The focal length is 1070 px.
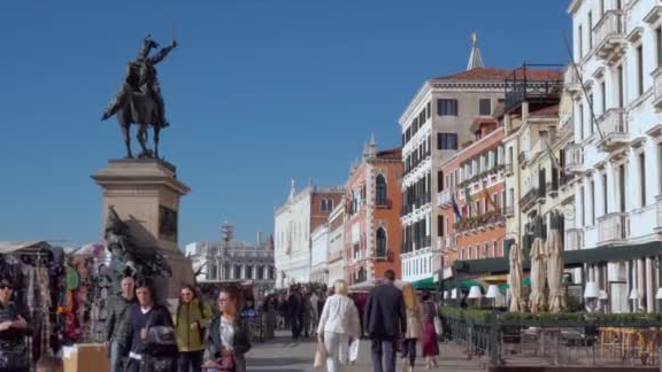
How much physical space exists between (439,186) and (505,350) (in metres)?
53.7

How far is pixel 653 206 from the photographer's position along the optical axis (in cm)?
2897

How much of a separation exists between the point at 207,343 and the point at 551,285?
14.8m

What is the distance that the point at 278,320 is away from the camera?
47851 mm

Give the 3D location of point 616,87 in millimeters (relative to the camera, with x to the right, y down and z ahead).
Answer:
(8909, -3065, 33435)

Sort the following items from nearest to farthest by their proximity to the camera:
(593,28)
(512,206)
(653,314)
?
(653,314) < (593,28) < (512,206)

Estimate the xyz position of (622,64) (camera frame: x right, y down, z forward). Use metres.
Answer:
(8.85, -3.68, 32.56)

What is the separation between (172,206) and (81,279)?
2.67 metres

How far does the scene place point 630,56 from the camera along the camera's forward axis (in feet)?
103

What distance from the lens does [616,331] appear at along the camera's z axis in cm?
1908

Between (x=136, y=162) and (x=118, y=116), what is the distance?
1.44 metres

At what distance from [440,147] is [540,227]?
2575 centimetres

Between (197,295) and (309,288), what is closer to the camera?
(197,295)

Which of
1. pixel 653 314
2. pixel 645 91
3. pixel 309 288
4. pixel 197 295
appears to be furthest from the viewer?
pixel 309 288

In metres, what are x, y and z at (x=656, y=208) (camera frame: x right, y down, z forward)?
(8.52, 0.59, 28.02)

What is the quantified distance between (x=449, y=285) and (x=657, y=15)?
13.5 m

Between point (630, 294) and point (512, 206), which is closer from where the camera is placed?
point (630, 294)

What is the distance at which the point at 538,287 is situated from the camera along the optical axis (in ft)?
80.6

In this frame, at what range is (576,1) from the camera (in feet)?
128

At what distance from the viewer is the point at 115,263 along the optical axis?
21.8 meters

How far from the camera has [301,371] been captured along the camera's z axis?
19816mm

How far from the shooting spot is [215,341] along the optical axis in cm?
1039

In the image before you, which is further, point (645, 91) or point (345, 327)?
point (645, 91)
